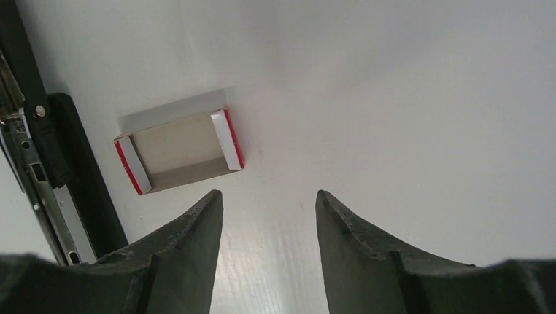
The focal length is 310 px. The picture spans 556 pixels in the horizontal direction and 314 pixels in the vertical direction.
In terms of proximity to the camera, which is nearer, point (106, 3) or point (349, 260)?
point (349, 260)

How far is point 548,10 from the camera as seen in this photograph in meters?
0.165

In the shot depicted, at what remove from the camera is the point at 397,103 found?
0.593ft

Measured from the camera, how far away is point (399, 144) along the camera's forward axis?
190mm

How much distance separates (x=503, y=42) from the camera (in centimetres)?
17.0

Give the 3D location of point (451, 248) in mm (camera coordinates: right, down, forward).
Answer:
(120, 64, 217)

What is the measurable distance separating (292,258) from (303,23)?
15.1cm

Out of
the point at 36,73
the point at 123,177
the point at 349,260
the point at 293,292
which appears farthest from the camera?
the point at 293,292

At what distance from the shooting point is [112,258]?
7.3cm

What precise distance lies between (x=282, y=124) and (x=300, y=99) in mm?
17

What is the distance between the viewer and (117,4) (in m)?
0.160

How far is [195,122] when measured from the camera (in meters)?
0.182

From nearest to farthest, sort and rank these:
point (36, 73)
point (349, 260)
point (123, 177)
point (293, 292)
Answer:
point (349, 260) → point (36, 73) → point (123, 177) → point (293, 292)

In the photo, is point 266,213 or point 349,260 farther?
point 266,213

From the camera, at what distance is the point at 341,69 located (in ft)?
0.570

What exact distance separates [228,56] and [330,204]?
100 millimetres

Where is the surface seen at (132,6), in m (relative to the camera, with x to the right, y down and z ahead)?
(-0.075, -0.078, 0.160)

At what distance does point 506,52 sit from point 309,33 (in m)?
0.108

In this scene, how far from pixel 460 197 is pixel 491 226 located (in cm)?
3.4

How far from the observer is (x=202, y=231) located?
0.099 meters

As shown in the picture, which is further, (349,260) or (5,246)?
(5,246)

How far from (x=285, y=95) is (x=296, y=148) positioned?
0.108 feet

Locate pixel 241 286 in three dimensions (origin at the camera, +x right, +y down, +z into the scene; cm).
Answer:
(-2.7, 9.4, 22.6)
